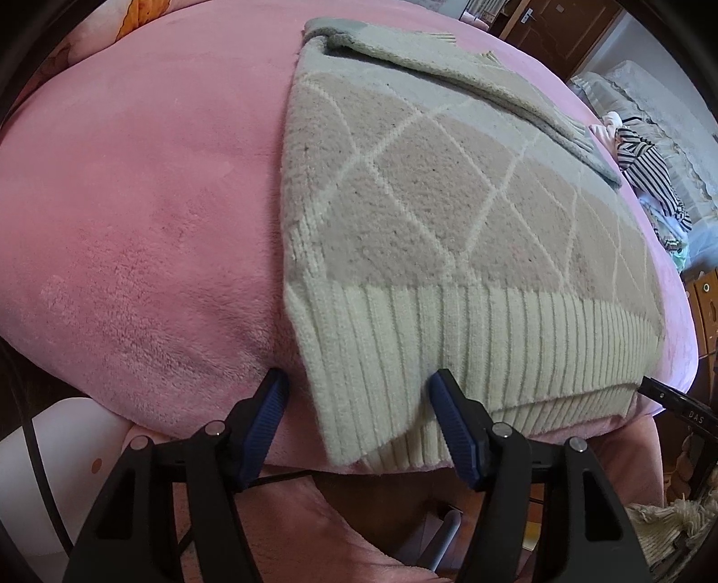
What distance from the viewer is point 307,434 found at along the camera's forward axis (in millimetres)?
99

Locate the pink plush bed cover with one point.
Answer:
[145, 216]

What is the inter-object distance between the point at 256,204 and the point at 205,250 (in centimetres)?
2.9

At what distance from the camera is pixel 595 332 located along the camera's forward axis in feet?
0.423

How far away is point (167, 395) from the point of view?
0.083 meters

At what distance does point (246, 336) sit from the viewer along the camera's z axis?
3.56 inches

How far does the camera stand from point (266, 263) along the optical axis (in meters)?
0.099

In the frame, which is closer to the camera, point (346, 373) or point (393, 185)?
point (346, 373)

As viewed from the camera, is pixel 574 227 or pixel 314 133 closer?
pixel 314 133

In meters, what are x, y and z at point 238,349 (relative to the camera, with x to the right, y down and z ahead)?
(-0.042, 0.020, 0.090)

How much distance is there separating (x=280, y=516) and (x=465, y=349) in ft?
0.425

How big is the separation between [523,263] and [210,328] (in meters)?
0.148

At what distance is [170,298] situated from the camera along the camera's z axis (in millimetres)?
85

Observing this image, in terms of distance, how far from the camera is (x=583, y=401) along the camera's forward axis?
0.412 ft

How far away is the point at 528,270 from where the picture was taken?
127mm

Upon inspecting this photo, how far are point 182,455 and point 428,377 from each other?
91 millimetres

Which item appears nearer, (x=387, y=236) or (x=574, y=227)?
(x=387, y=236)

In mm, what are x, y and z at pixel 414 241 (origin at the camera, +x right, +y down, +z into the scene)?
(23, -21, 115)
